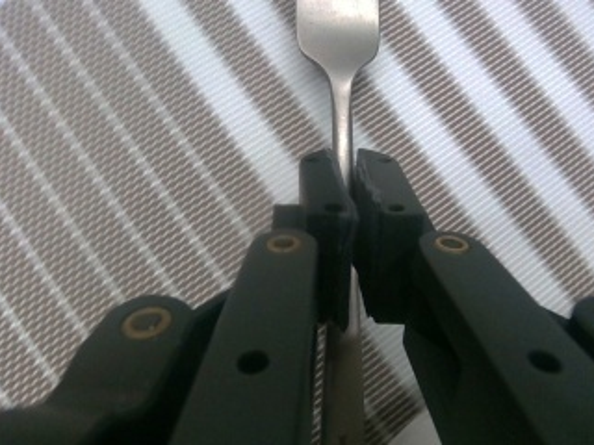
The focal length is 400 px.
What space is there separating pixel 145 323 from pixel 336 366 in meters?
0.05

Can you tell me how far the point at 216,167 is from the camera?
116mm

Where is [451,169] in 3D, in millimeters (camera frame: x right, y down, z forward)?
(47, -16, 119)

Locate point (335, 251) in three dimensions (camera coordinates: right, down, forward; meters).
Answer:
(0.008, 0.006, 0.084)

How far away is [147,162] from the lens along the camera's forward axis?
4.53 inches

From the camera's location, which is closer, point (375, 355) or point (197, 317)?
point (197, 317)

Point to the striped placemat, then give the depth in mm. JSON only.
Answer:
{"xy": [91, 167], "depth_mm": 114}

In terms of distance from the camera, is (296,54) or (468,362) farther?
(296,54)

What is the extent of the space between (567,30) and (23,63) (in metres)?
0.17

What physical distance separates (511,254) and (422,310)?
57 mm

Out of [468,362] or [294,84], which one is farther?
[294,84]

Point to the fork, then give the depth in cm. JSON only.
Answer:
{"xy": [338, 56], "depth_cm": 10.7}

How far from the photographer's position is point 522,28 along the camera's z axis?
4.93 inches

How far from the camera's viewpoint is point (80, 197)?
0.371ft

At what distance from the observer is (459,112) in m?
0.12

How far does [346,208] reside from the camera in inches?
3.30

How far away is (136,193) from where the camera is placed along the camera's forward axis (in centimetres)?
11.4

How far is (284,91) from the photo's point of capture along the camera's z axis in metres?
0.12

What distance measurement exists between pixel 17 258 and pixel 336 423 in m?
0.09
